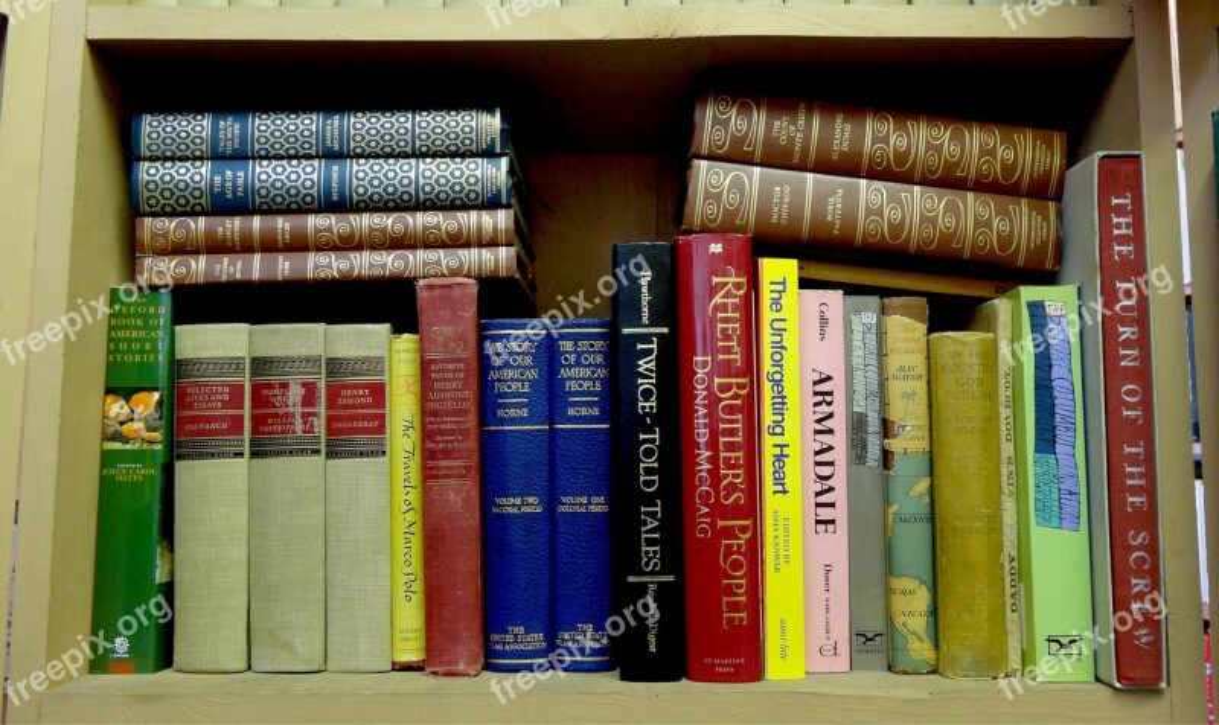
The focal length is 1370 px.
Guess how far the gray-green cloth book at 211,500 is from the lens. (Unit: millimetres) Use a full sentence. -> The range from the camera to the gray-green cloth book at 211,500 is 742 millimetres.
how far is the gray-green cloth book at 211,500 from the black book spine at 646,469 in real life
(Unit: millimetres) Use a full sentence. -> The black book spine at 646,469 and the gray-green cloth book at 211,500 sit about 237 millimetres from each other.
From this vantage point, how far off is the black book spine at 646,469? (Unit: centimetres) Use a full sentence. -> The black book spine at 646,469 lies at roughly 72.7 centimetres from the camera.
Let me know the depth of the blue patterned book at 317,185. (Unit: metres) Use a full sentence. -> Seen from the camera, the blue patterned book at 317,185 lies at a depth of 0.772 metres.
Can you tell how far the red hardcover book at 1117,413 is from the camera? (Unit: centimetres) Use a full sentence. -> From the lens, the red hardcover book at 1117,413 is about 71.9 centimetres away.
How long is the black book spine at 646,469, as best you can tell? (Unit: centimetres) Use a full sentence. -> Measured end to end, the black book spine at 646,469 is approximately 23.1 centimetres.
